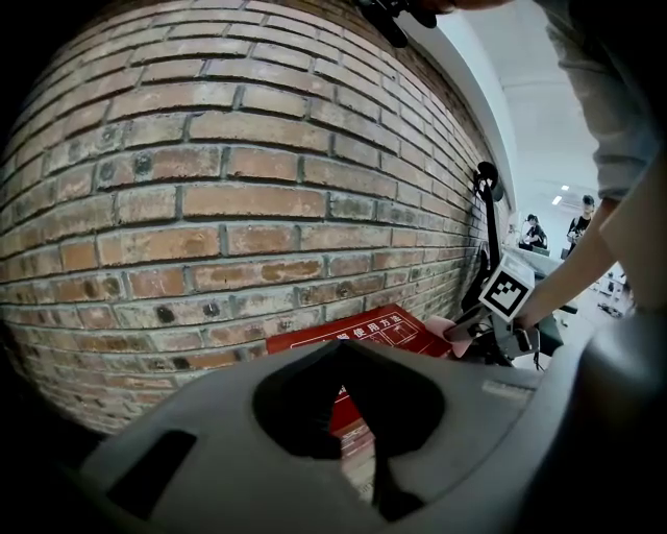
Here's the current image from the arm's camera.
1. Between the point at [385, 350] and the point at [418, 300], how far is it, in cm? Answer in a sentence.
A string stretched from the point at [418, 300] to the point at [385, 350] would measure 56.8 cm.
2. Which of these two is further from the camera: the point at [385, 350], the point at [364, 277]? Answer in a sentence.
When the point at [385, 350] and the point at [364, 277] are compared by camera distance, the farther is the point at [364, 277].
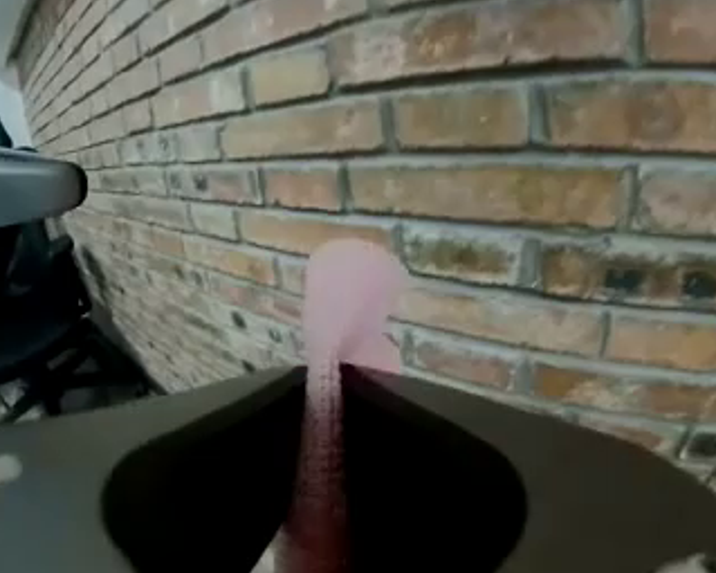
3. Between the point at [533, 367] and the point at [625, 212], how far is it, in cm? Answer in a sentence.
A string stretched from the point at [625, 212] to the point at [533, 367] would measure 16.6 cm.
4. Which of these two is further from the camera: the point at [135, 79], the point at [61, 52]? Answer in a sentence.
When the point at [135, 79] and the point at [61, 52] are compared by camera distance, the farther is the point at [61, 52].
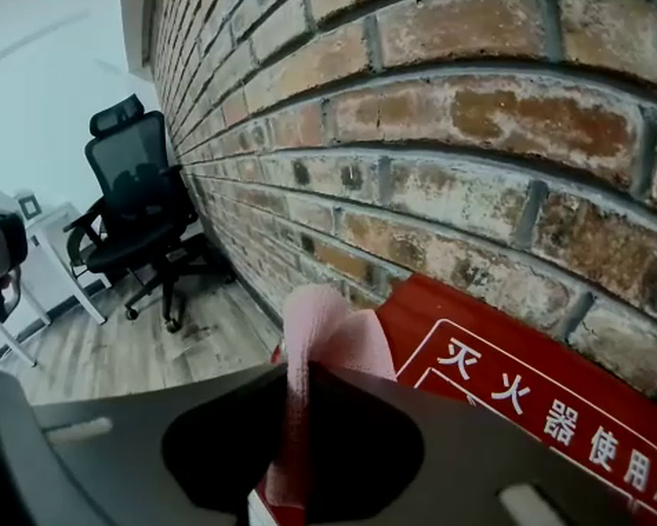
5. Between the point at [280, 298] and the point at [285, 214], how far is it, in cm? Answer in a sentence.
A string stretched from the point at [285, 214] to the point at [280, 298] would measure 34.5 cm.
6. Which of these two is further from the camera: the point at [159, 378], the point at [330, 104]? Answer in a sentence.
When the point at [159, 378] and the point at [330, 104] are compared by camera distance, the farther is the point at [159, 378].
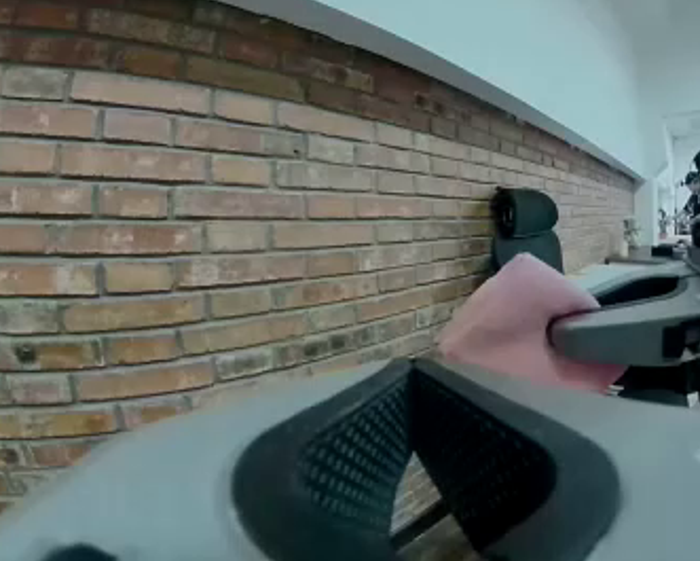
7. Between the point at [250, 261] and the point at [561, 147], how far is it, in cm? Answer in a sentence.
A string stretched from the point at [561, 147] to the point at [250, 261] would measure 148.7 cm.
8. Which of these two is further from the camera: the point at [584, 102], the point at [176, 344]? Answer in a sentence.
When the point at [584, 102] and the point at [176, 344] are compared by camera distance, the farther is the point at [584, 102].
